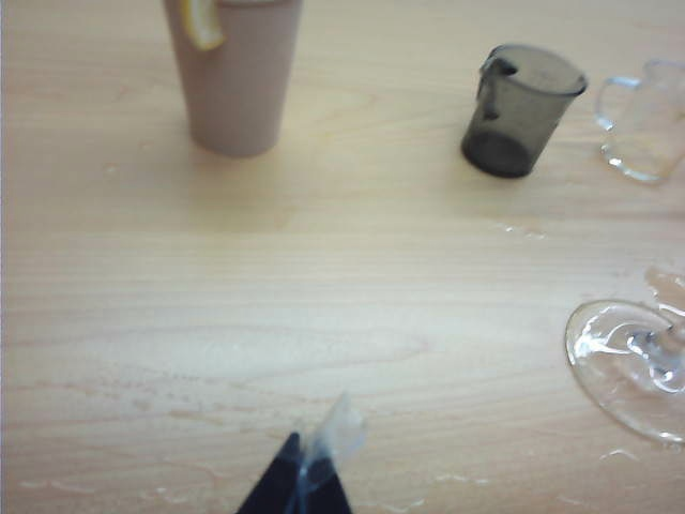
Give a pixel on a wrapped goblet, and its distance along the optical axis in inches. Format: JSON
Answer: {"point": null, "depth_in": null}
Need depth of the goblet located at x=632, y=363 from the camera. Measure in inches. Format: JSON
Answer: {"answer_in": 9}
